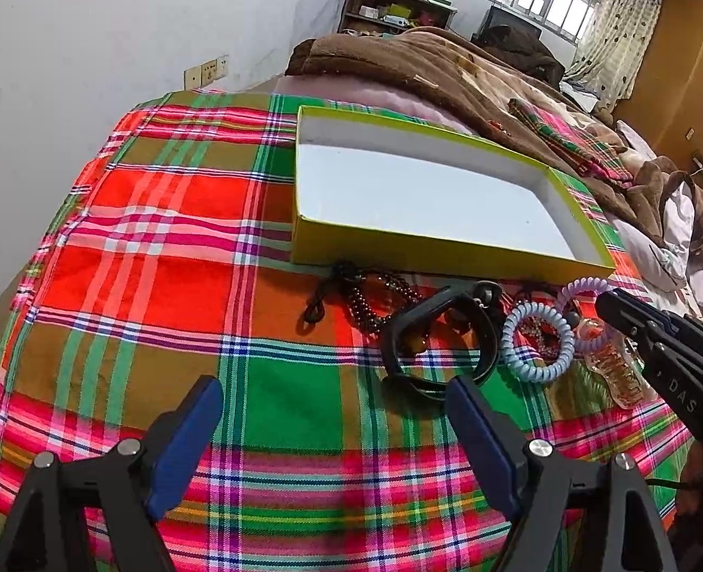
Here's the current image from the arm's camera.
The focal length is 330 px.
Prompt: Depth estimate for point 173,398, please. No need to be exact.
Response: 125 millimetres

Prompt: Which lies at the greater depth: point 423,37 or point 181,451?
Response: point 423,37

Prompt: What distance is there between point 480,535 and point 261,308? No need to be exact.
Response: 160 millimetres

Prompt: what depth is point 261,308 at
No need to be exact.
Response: 164 millimetres

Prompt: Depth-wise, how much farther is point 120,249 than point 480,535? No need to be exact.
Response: 42 millimetres

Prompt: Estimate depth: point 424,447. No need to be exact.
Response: 142 millimetres

